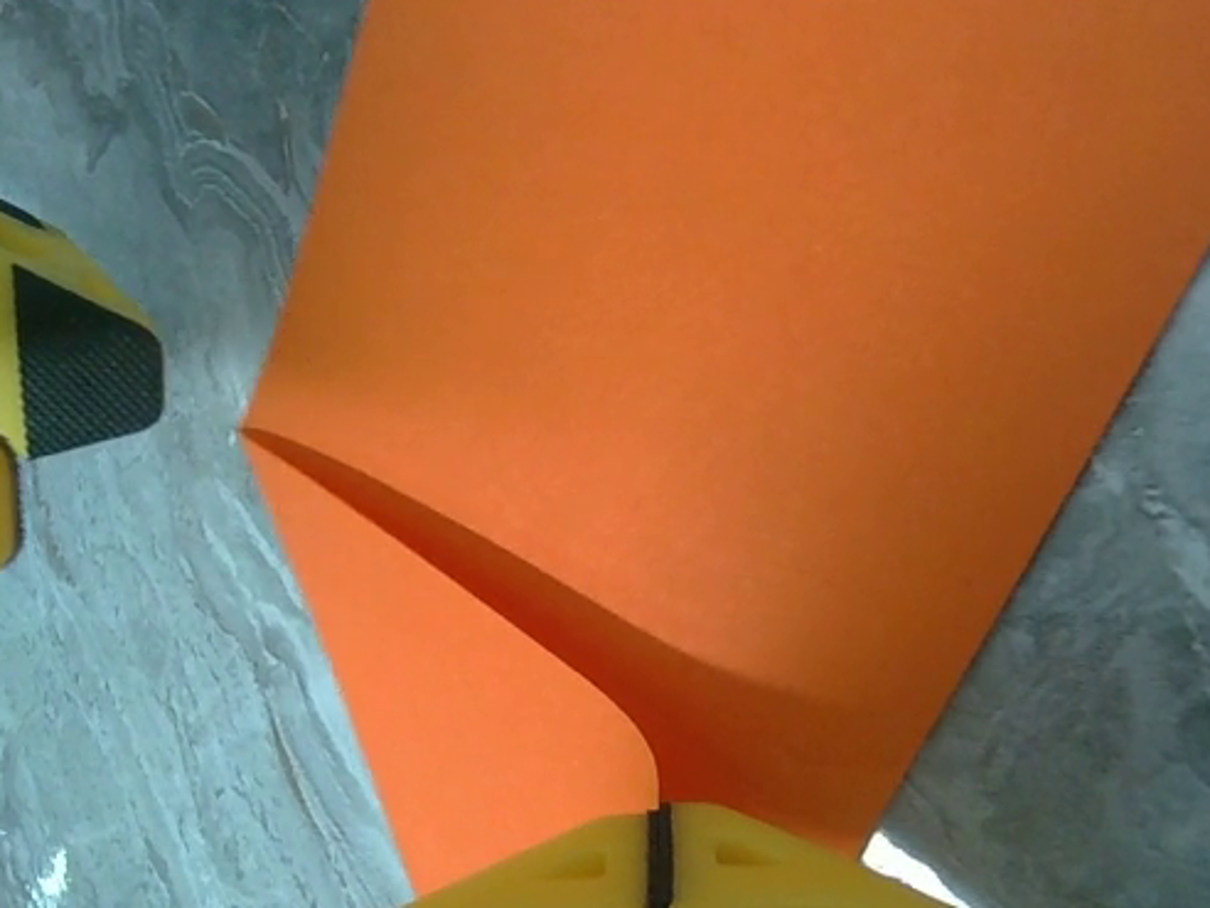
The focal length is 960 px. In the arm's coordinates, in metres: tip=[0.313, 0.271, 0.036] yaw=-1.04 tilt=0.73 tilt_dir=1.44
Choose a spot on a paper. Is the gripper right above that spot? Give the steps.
Paper: pixel (795, 323)
Spot straight below the gripper: (765, 798)
Offset right in the picture ≈ 0.006 m
Offset up in the picture ≈ 0.053 m
Picture right, in the arm's axes = (cos(yaw), sin(yaw)) = (cos(-1.04), sin(-1.04)) = (0.506, -0.862)
Picture up, in the arm's axes = (-sin(yaw), cos(yaw)) = (0.862, 0.506)
Move = offset right · picture right + offset up · picture up = 0.006 · (0.506, -0.862) + 0.053 · (0.862, 0.506) = (0.049, 0.022) m
Target = tip + move = (0.313, 0.271) + (0.049, 0.022) = (0.362, 0.293) m
Length of the move = √(0.049² + 0.022²) = 0.054 m
Lined up (within 0.02 m)? 0.054 ≥ 0.02, so no
